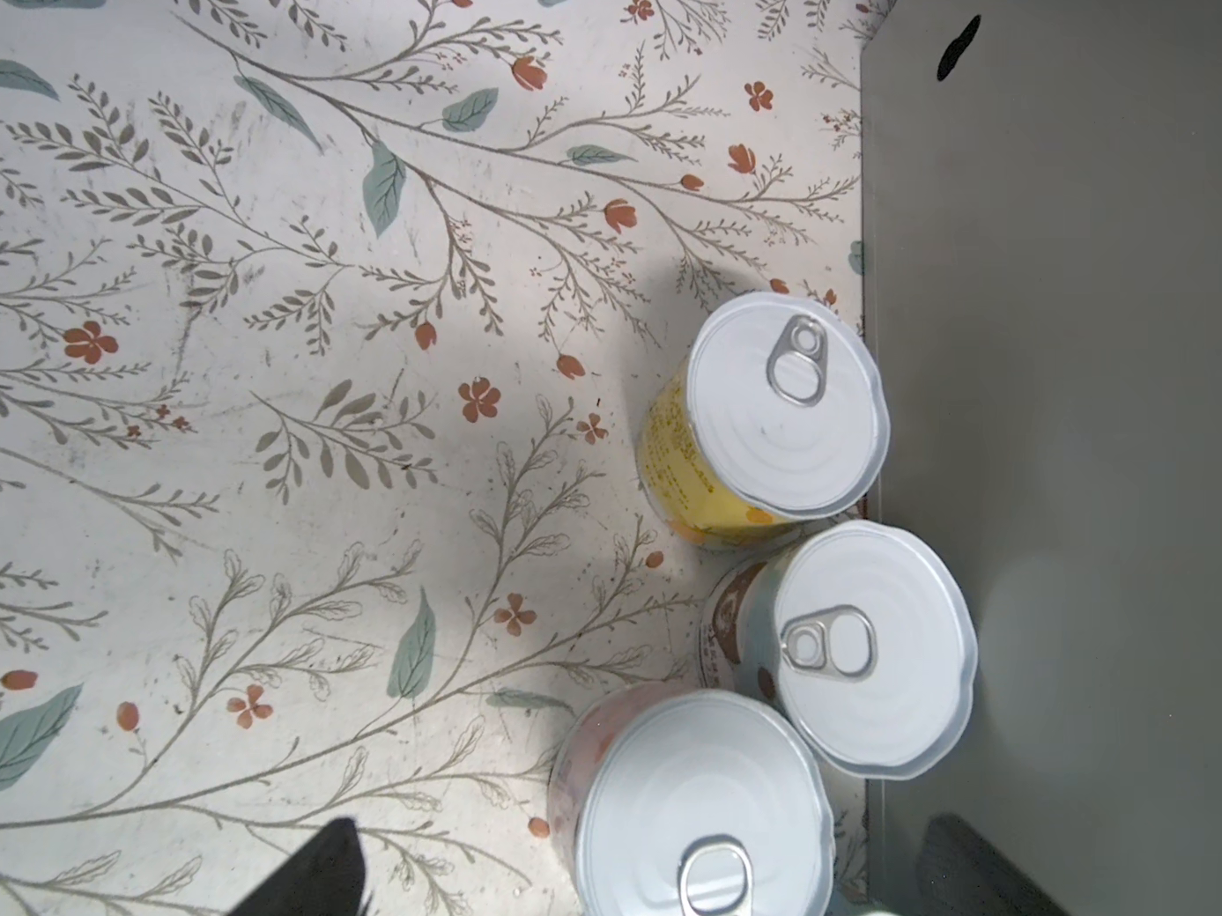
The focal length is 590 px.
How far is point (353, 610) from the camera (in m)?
0.20
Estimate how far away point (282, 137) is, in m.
0.23
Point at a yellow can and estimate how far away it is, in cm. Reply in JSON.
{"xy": [760, 454], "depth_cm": 19.3}
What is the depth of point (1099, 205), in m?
0.18
